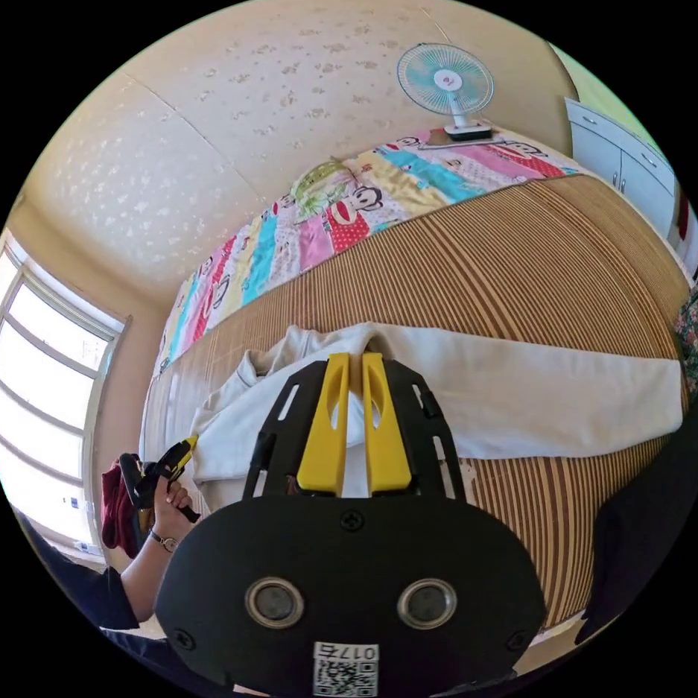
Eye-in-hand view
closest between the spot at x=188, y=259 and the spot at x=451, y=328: The spot at x=451, y=328
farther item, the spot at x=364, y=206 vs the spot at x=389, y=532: The spot at x=364, y=206
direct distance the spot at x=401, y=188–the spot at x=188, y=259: 62 inches
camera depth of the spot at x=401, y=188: 22 inches
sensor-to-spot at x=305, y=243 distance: 27 inches
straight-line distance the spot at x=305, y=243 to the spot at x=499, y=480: 31 inches
